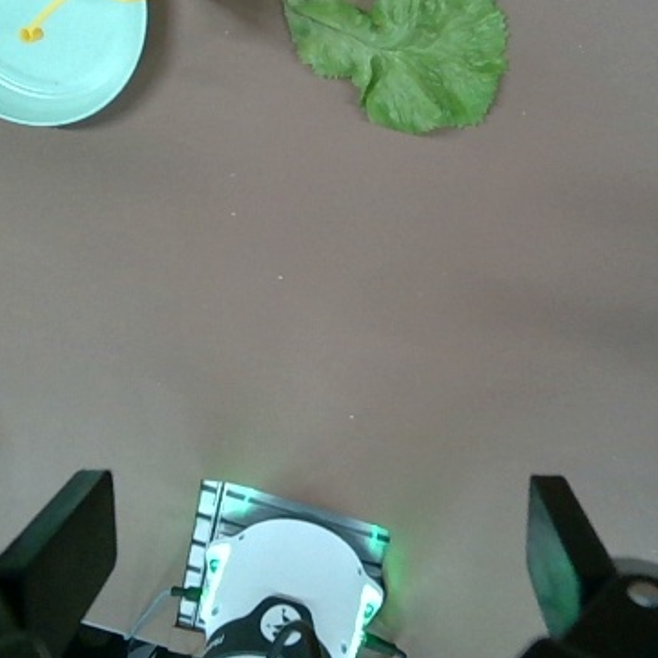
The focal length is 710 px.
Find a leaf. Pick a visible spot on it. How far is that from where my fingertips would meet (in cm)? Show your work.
Where the fingertips would meet: pixel (328, 491), depth ~ 16.4 cm
Leaf: pixel (425, 59), depth ~ 51.1 cm
Forward = object depth - fingertip depth = 51.1 - 16.4 = 34.7 cm
Right of the fingertips ~ 4.8 cm
Down from the fingertips ~ -18.7 cm
Distance = sqrt(forward**2 + right**2 + down**2) = sqrt(34.7**2 + 4.8**2 + (-18.7)**2) = 39.7 cm
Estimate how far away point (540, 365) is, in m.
0.603
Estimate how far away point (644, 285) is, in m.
0.563
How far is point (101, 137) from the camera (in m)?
0.576
